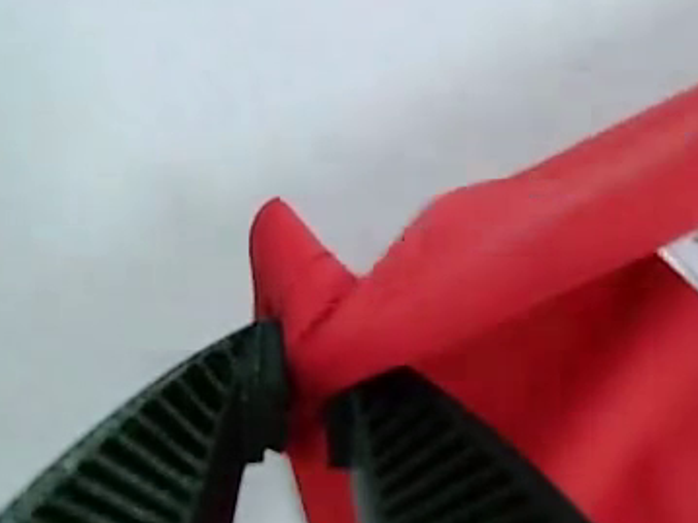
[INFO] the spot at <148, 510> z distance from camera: 9.5 cm.
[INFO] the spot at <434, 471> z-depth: 10.1 cm.
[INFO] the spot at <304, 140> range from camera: 19.8 cm.
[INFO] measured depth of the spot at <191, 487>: 9.8 cm.
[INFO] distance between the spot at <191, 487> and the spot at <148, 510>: 0.5 cm.
